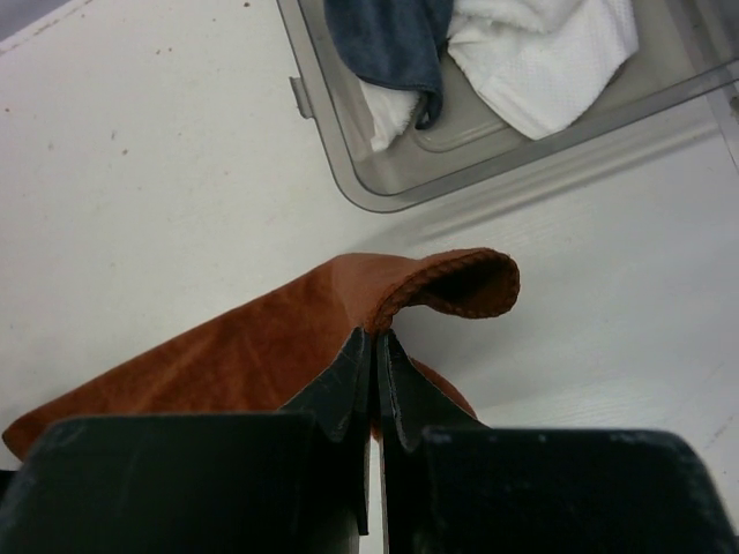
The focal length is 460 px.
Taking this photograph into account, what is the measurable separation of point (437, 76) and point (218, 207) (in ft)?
0.81

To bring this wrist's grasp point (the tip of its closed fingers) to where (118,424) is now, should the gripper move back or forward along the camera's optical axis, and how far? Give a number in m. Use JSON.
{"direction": "back", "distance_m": 0.116}

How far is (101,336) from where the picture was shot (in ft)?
1.61

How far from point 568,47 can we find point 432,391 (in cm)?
37.2

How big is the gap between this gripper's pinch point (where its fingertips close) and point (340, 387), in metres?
0.06

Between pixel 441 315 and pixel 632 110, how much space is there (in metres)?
0.23

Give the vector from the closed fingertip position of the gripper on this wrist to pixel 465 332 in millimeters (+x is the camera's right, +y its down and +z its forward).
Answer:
(76, 24, 242)

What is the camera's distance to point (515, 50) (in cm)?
37.6

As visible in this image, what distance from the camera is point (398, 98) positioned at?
0.39m

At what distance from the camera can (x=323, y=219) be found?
0.43 m

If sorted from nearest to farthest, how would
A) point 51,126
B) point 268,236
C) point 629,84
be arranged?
1. point 629,84
2. point 268,236
3. point 51,126

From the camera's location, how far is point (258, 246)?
1.467 feet

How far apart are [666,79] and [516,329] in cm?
23.3

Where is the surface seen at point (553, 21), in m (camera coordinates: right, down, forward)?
(0.138, -0.208, 0.355)

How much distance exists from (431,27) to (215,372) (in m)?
0.37

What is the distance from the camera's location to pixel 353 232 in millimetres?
422

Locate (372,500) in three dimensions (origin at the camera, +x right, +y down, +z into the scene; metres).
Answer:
(-0.002, 0.051, 0.107)

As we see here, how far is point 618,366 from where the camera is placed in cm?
36.0

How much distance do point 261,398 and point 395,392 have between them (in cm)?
37.0

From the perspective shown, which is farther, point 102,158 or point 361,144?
point 102,158

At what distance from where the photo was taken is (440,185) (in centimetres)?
31.9

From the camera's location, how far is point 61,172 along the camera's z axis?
518mm

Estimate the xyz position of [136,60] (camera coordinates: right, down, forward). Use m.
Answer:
(-0.269, -0.248, 0.498)

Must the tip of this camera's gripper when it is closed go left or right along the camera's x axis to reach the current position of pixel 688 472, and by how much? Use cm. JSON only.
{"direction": "right", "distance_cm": 2.3}

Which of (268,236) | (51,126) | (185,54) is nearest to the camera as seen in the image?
(268,236)

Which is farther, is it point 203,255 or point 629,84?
point 203,255
